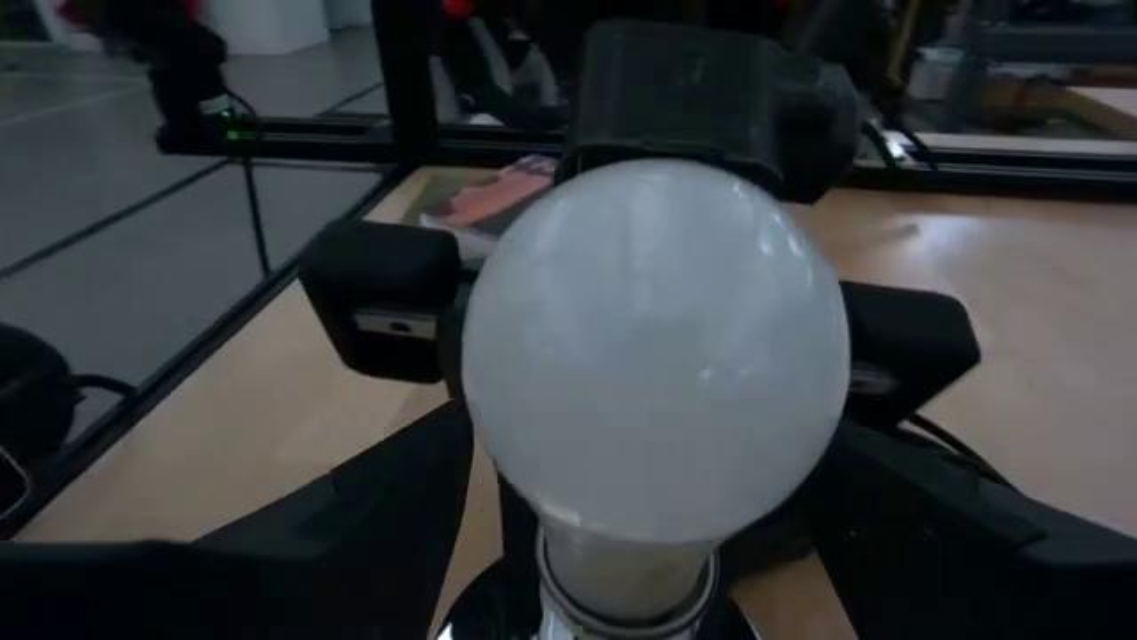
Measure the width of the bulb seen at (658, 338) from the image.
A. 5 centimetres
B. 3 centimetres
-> A
